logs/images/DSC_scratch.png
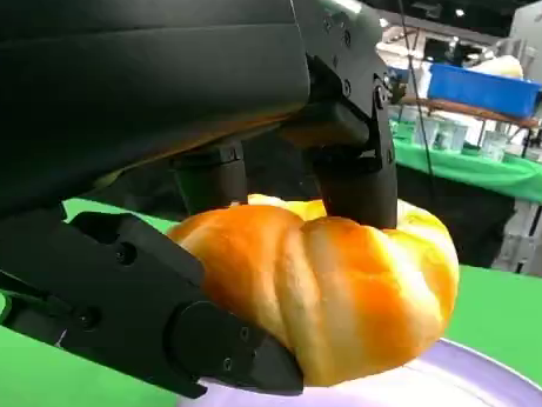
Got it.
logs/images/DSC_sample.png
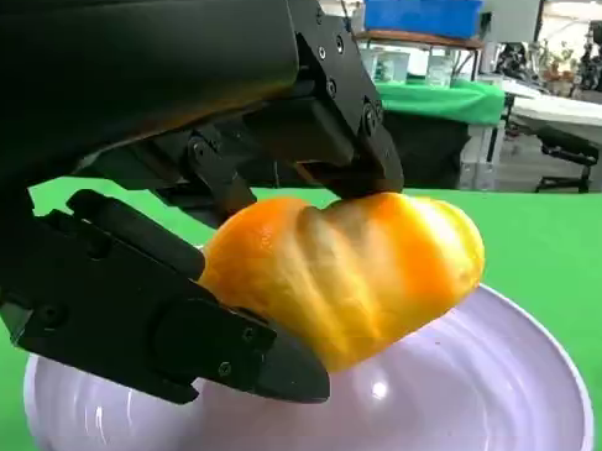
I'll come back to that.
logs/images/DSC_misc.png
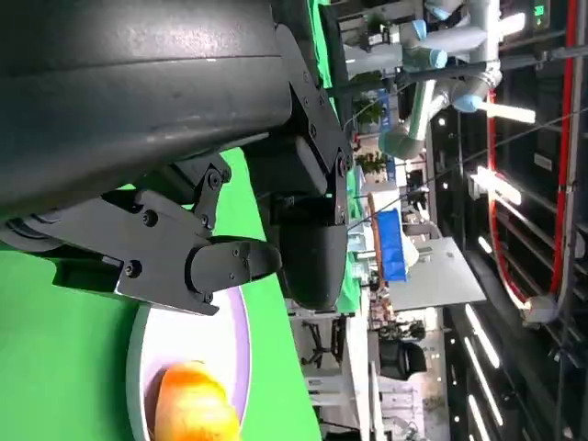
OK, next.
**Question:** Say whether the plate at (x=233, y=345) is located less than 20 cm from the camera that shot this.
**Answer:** No

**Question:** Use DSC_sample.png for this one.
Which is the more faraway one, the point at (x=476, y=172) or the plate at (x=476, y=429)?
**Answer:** The point at (x=476, y=172)

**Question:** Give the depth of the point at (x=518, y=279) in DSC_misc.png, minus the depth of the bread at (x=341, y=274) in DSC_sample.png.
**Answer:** 545.9 cm

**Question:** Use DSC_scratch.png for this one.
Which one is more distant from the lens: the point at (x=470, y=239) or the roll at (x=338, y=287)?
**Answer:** The point at (x=470, y=239)

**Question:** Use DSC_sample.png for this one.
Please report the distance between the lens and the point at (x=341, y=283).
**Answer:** 13.2 cm

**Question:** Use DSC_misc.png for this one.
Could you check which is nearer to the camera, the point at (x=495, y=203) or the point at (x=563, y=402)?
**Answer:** The point at (x=563, y=402)

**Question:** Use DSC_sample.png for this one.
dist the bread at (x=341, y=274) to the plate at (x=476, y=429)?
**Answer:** 9.2 cm

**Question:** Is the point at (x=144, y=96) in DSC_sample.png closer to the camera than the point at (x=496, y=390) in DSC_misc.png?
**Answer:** Yes

